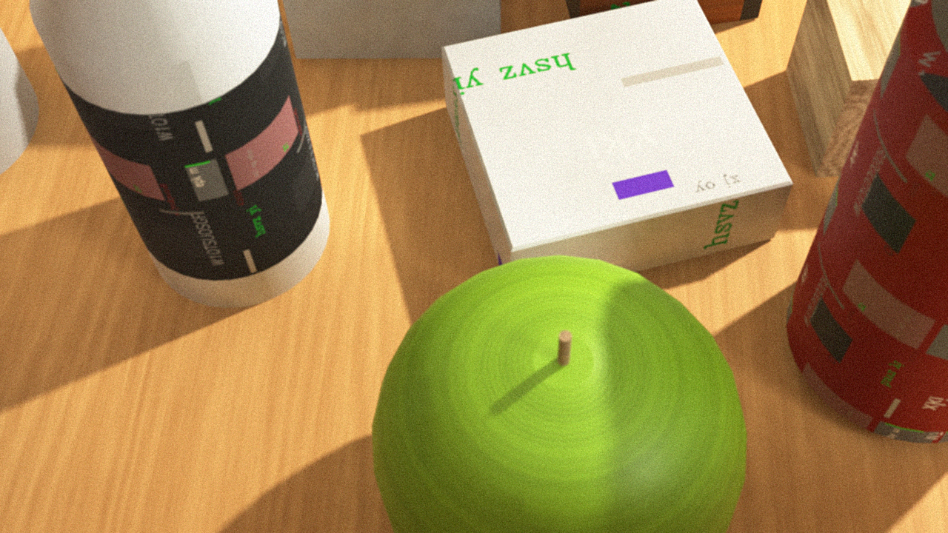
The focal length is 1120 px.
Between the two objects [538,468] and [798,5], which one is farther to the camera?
[798,5]

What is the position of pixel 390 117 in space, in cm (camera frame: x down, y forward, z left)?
(-4.8, 35.9, 2.7)

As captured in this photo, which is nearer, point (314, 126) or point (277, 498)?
point (277, 498)

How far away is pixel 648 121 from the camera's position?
1.046 ft

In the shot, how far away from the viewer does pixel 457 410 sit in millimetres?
224

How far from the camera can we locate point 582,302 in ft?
0.762

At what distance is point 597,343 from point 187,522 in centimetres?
12.7

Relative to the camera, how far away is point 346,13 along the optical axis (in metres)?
0.355

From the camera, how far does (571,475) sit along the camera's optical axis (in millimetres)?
215

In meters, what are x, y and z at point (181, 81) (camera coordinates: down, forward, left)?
(-0.040, 0.243, 0.064)

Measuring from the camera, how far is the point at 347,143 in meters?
0.354

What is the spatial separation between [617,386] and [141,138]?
0.123m

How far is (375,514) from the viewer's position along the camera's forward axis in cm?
28.8

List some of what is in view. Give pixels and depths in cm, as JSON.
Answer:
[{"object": "box", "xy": [613, 139], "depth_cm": 31.6}]

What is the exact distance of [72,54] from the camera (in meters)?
0.239

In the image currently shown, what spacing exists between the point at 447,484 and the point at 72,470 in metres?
0.126

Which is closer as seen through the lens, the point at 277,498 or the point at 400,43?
the point at 277,498

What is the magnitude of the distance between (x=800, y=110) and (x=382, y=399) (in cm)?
18.0
